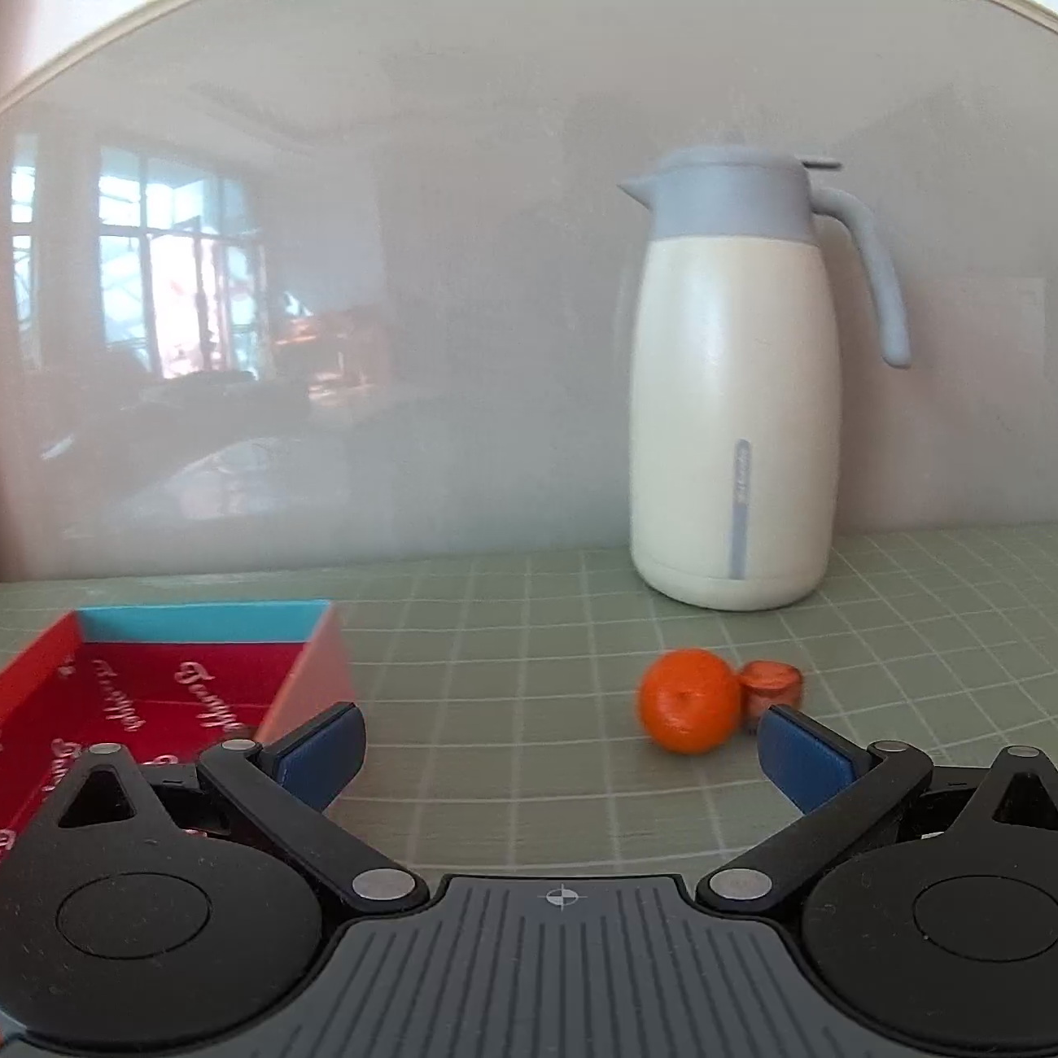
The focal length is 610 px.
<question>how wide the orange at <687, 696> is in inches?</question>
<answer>1.5 inches</answer>
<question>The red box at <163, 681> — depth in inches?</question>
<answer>10.2 inches</answer>
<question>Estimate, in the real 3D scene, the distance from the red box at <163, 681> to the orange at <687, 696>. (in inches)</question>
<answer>10.0 inches</answer>
